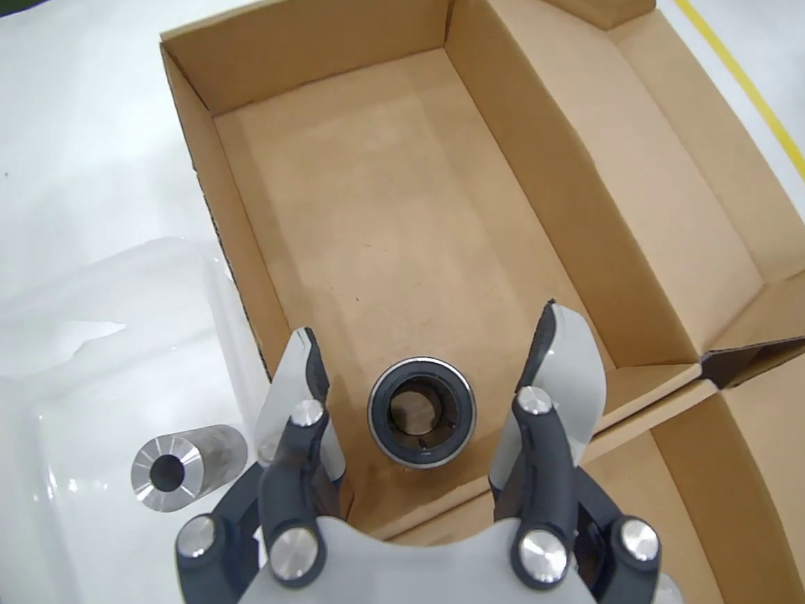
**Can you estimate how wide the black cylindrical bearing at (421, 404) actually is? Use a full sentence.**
The width of the black cylindrical bearing at (421, 404) is 5.0 cm.

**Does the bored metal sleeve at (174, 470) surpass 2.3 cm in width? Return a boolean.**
true

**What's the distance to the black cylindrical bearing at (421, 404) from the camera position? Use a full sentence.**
The depth of the black cylindrical bearing at (421, 404) is 21.5 cm.

